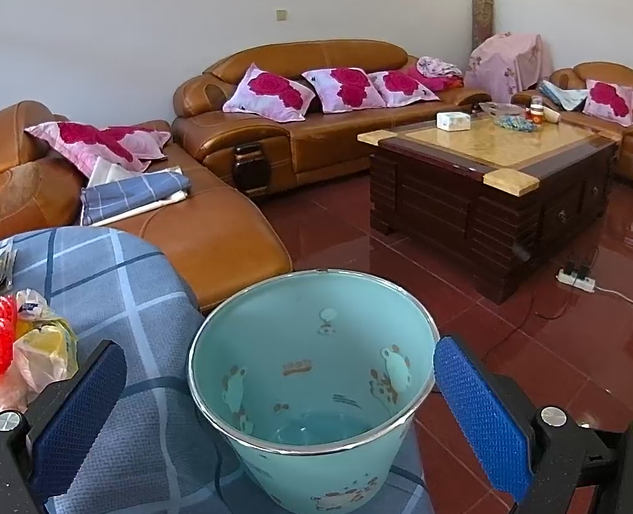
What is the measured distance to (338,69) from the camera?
95.52 inches

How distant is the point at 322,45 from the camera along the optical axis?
255.8cm

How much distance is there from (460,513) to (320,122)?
1978mm

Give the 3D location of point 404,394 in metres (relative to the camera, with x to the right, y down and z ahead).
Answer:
(0.098, 0.149, 0.389)

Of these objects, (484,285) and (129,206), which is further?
(484,285)

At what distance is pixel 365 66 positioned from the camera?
2.661m

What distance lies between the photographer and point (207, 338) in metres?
0.342

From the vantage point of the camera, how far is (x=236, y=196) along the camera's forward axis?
1166 mm

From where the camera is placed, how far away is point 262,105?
6.850 ft

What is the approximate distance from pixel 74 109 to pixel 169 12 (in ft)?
3.141

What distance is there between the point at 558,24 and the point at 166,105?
3.851m

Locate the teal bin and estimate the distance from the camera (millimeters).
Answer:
[312, 384], 477 millimeters

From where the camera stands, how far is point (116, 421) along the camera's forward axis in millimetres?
230

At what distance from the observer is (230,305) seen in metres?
0.375

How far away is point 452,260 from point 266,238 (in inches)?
29.64

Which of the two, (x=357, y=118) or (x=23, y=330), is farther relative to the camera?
(x=357, y=118)

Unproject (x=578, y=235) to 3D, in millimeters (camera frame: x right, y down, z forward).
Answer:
(1261, -78, 1508)

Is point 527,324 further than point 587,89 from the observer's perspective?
No
